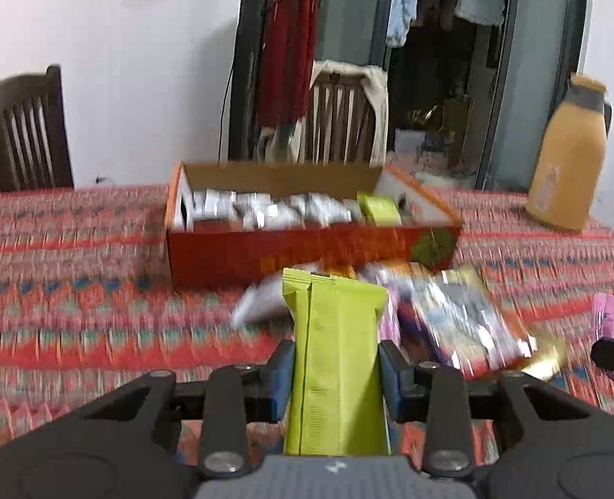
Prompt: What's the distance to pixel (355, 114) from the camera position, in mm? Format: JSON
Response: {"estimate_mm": 1590}

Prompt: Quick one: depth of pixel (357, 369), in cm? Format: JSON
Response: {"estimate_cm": 13.1}

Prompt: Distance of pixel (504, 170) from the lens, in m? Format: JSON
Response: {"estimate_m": 2.388}

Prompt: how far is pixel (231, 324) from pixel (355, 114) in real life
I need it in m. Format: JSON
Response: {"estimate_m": 1.445}

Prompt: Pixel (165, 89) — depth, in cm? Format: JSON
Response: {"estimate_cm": 163.9}

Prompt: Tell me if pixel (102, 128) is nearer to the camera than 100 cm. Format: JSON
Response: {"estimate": false}

